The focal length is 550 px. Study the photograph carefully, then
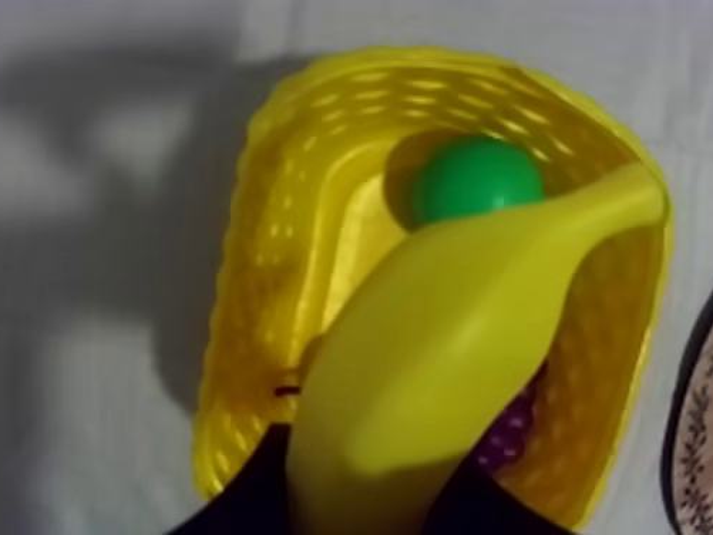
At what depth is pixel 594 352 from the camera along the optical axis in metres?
0.27

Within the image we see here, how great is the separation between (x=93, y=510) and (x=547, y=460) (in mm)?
304

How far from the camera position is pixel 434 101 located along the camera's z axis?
10.17 inches

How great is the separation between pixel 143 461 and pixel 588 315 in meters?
0.29

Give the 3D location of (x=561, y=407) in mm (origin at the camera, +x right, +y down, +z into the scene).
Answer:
(112, 76, 280)

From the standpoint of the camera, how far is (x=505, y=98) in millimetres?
238

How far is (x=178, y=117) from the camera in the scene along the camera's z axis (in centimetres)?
30.4

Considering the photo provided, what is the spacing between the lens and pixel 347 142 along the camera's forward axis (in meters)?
0.30

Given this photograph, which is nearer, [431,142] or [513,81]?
[513,81]

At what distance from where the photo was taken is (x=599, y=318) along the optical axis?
0.26m

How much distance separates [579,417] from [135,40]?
0.33 metres

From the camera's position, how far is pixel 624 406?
0.24 metres

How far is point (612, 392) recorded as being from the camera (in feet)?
0.81

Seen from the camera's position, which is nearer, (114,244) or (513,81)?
(513,81)

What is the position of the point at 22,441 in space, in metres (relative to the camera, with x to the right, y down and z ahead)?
(-0.238, 0.124, 0.326)

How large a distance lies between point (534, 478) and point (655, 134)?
0.23 metres
